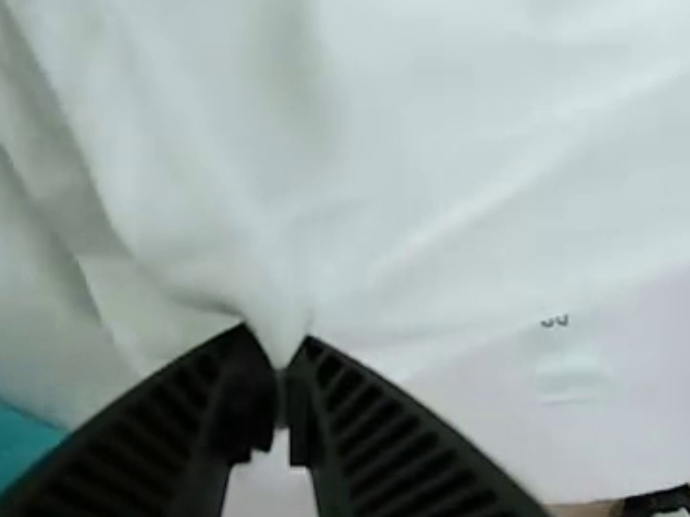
[request] From the camera, how far is the spot at column 6, row 210 in millimeters?
[reply] 164
[request] State how much farther from the camera the spot at column 529, row 437 is than the spot at column 398, row 464. (Unit: millimeters)
[reply] 125
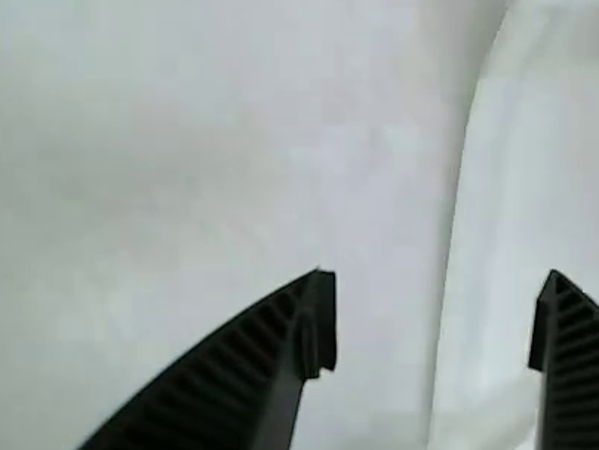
[request] From the camera, how far is the spot at column 340, row 337 in millimeters?
[reply] 232
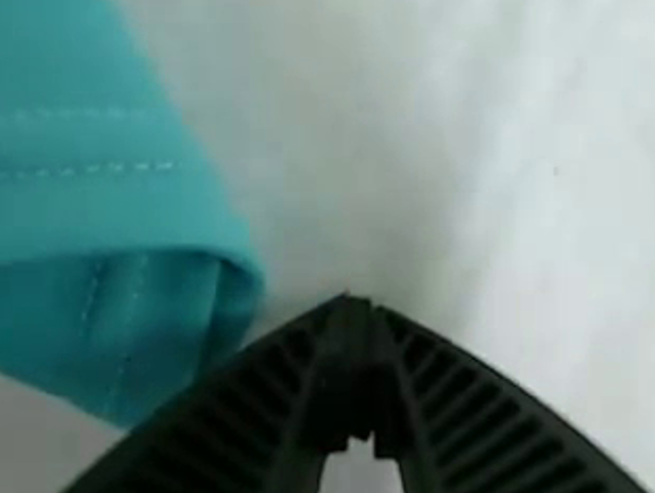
[request] From the camera, how far is the spot at column 402, row 79 in millimeters?
[reply] 127
